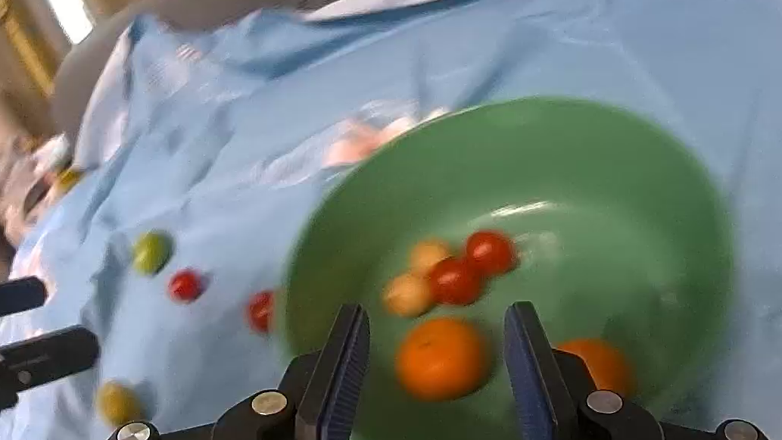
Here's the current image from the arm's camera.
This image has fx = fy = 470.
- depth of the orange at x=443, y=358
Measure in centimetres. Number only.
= 20.7
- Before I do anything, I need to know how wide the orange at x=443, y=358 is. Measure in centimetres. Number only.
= 4.6
